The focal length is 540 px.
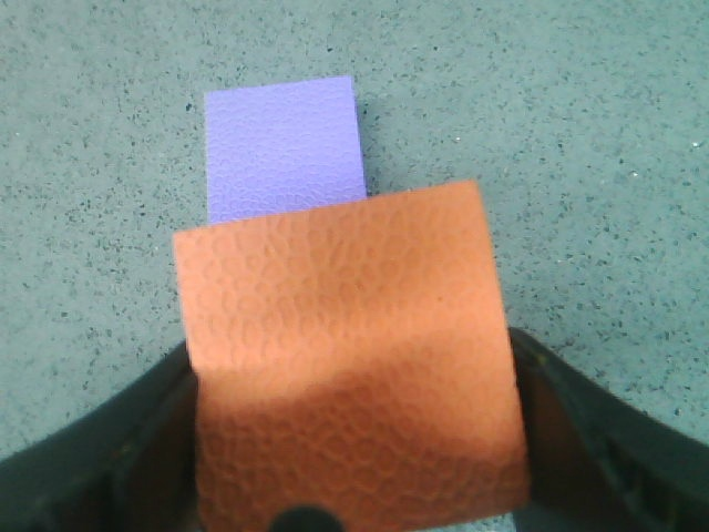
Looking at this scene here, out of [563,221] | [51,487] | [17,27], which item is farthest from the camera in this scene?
[17,27]

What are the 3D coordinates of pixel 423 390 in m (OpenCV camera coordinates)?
(0.012, 0.026, 0.096)

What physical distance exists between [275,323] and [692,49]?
11.29 inches

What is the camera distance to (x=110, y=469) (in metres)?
0.068

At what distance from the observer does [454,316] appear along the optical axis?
0.323ft

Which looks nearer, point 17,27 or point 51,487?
point 51,487

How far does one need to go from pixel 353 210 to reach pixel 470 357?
0.034 metres

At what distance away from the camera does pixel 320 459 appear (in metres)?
0.093

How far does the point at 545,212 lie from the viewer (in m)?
0.258

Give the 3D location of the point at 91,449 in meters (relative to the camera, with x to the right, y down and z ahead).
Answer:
(-0.034, 0.027, 0.071)

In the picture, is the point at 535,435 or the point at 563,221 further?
the point at 563,221

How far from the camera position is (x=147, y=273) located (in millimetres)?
257

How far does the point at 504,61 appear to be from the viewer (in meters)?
0.285

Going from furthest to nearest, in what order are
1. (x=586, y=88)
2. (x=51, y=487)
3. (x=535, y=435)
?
(x=586, y=88), (x=535, y=435), (x=51, y=487)

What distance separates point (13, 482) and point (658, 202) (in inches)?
10.62

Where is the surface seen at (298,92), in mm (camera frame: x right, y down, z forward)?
(-23, -59, 215)

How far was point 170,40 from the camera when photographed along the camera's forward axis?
0.297 metres

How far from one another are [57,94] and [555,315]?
10.80 inches

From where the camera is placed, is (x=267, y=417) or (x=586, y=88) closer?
(x=267, y=417)

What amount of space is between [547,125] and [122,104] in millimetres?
218

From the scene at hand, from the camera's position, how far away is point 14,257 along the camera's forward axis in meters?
0.262

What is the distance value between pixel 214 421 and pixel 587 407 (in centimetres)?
6.1

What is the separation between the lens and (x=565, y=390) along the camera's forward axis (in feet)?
0.283
